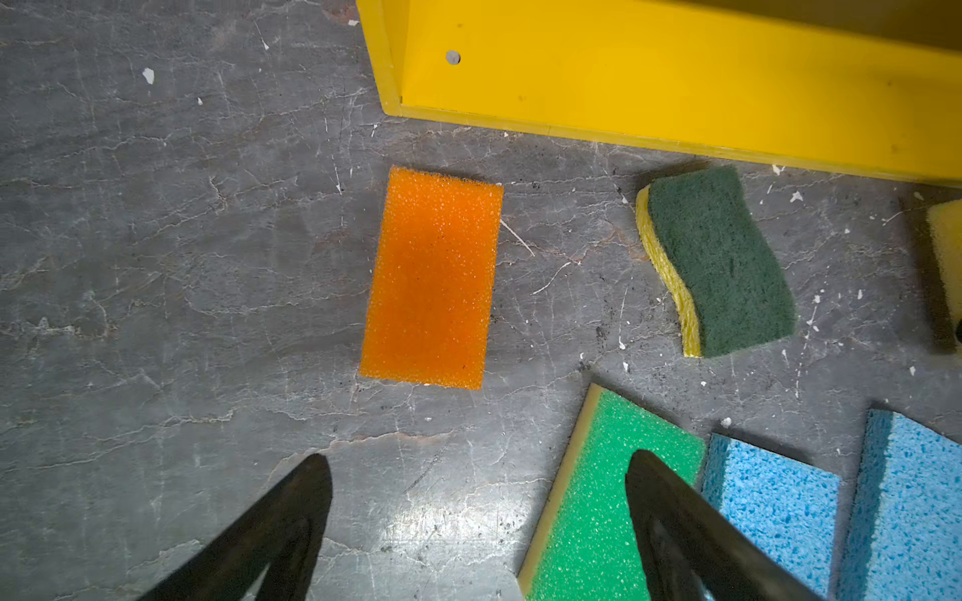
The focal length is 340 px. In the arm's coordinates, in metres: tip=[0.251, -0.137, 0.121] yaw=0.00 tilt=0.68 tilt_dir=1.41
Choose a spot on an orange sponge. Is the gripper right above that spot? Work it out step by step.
Orange sponge: pixel (432, 281)
Spot straight below the gripper: (457, 415)
Error right in the image ≈ -0.016 m
Error up in the image ≈ 0.072 m
Image right, in the arm's axes = (cos(yaw), sin(yaw)) = (cos(0.00), sin(0.00)) = (1.000, 0.000)
Image up, in the arm's axes = (-sin(yaw), cos(yaw)) = (0.000, 1.000)
Move = error right · image right + error up · image up = -0.016 · (1.000, 0.000) + 0.072 · (0.000, 1.000) = (-0.016, 0.072) m
New position = tip + move = (0.251, -0.137) + (-0.016, 0.072) = (0.235, -0.065) m
Length of the move = √((-0.016)² + 0.072²) = 0.074 m
Lined up (within 0.02 m)? 0.074 ≥ 0.02, so no
